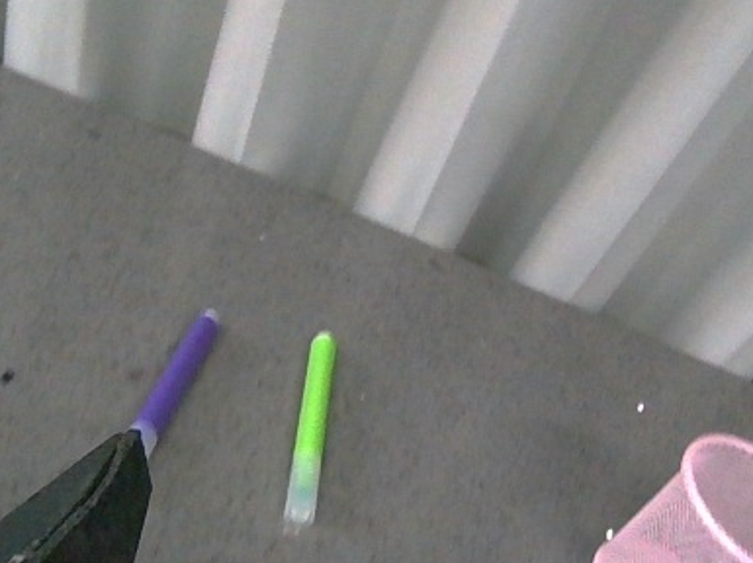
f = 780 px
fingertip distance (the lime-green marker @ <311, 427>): 330 millimetres.
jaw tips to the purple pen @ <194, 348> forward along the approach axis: 295 millimetres.
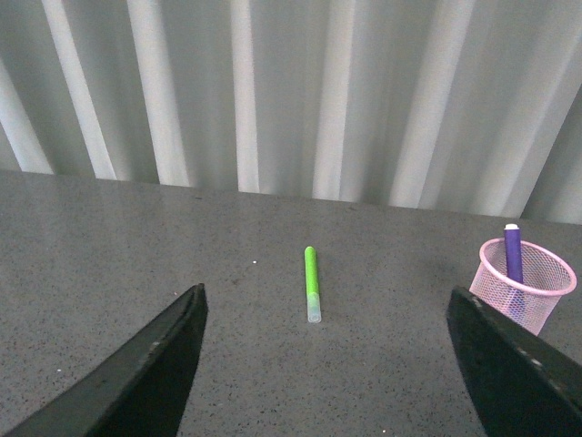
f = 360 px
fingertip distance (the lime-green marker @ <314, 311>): 338 millimetres.
